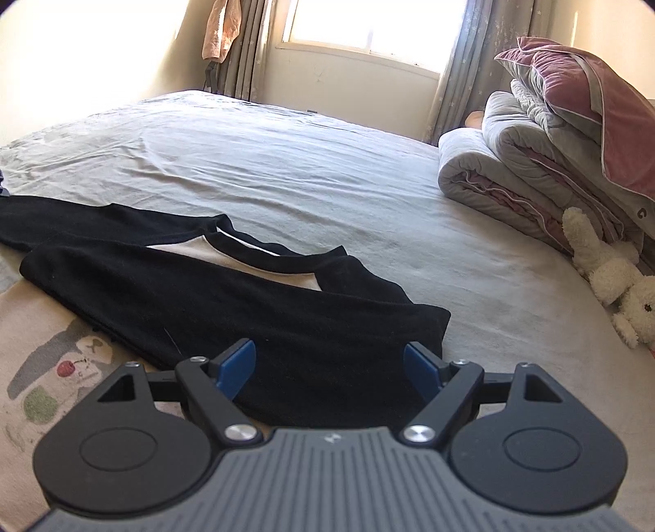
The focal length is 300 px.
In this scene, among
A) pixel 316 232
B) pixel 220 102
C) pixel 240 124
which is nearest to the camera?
pixel 316 232

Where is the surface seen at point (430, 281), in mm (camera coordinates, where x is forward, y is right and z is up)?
(341, 116, -11)

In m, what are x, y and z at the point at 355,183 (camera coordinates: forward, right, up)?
(0.574, 0.048, 0.172)

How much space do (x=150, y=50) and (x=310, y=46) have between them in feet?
4.206

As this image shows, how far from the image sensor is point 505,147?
521mm

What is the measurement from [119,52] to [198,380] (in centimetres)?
231.0

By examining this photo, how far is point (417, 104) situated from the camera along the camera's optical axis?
2.040 meters

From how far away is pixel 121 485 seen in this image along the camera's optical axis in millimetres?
35

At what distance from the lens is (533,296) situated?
0.358m

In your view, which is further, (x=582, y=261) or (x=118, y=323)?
(x=582, y=261)

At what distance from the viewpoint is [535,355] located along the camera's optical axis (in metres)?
0.266

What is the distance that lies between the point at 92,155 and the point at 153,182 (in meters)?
0.264

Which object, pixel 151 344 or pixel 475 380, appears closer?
pixel 475 380

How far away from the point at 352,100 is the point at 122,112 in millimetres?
1784

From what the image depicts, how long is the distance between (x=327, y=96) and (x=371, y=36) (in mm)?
667

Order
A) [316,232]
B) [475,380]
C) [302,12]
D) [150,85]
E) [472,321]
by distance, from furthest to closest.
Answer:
[302,12]
[150,85]
[316,232]
[472,321]
[475,380]

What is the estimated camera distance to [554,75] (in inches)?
14.02

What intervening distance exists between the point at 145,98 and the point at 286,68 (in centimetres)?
117.9

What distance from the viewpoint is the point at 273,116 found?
1.114m

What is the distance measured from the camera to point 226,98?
135.2cm

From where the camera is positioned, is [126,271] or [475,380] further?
[126,271]

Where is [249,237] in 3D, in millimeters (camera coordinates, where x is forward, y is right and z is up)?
(334, -90, 39)

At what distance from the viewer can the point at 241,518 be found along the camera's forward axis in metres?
0.035
